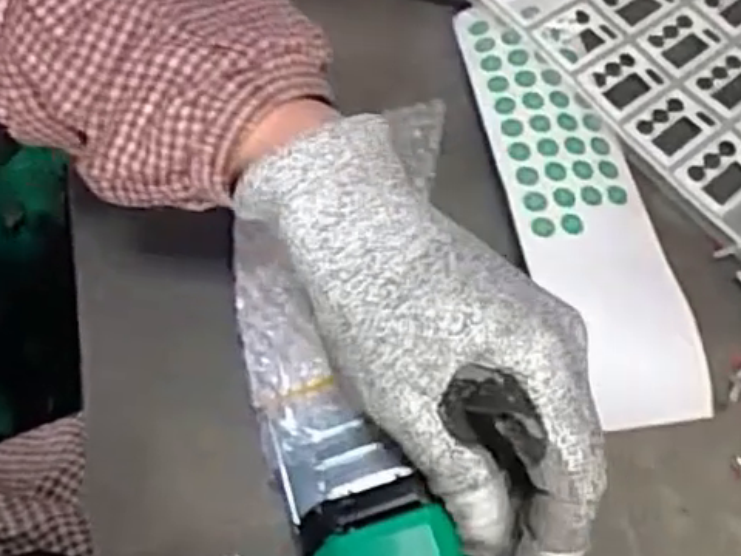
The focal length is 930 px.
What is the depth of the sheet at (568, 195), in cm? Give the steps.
Edge pixels: (477, 10), (661, 427)
Actual span ≈ 20.0 cm
Apparent span = √((661 − 477)² + (427 − 10)²) = 456 px
Depth = focal length × actual span ÷ apparent span = 930 × 20.0 ÷ 456 = 40.8 cm
